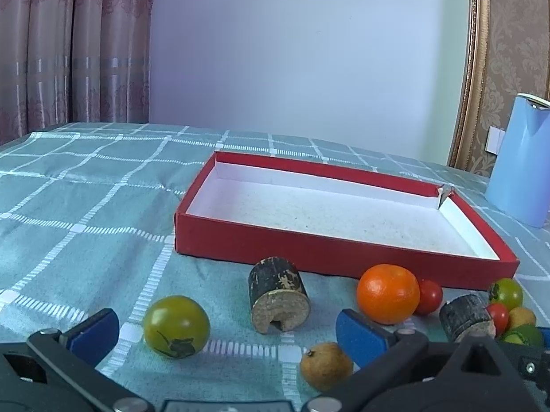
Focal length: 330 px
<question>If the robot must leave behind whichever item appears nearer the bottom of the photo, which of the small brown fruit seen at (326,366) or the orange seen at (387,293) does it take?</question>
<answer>The orange.</answer>
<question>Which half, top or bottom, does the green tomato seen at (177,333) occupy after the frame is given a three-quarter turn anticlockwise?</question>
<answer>Top.</answer>
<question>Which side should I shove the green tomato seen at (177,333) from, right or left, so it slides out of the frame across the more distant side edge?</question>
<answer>Left.</answer>
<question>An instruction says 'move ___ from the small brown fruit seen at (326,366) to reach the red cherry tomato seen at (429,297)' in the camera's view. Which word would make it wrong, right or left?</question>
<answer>Left.</answer>
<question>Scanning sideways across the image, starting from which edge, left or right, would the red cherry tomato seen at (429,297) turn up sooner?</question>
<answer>Right.</answer>
